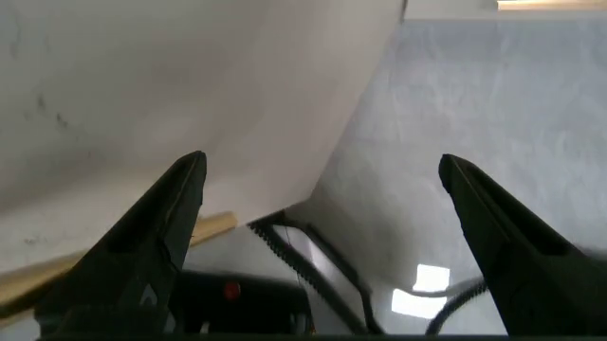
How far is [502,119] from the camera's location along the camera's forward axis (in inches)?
26.63

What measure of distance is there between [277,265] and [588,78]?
0.743 metres

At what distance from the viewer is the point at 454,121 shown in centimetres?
69.3

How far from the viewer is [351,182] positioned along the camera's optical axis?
0.737m

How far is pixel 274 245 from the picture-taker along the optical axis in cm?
51.9

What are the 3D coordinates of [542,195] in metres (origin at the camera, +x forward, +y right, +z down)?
(0.663, 0.518, 0.055)

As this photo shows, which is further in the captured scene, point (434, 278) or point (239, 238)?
point (434, 278)

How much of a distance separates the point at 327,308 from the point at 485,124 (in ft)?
1.707

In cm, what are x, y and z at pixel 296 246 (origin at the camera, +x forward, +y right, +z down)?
(51.7, -1.1, 12.8)

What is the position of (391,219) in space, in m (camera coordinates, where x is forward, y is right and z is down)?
(0.730, 0.208, 0.116)

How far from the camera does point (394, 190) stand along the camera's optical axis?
719mm

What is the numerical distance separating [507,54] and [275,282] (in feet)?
2.207

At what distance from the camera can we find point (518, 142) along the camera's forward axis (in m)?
0.673

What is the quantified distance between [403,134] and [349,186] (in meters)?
0.171

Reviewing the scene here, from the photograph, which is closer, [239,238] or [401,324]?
[239,238]

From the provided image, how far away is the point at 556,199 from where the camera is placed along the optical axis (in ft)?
2.161

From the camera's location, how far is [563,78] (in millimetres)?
652

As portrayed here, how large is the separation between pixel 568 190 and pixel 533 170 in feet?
0.260

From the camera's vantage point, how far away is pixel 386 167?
2.359 feet

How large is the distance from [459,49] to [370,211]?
412 mm

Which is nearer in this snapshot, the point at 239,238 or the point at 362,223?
the point at 239,238
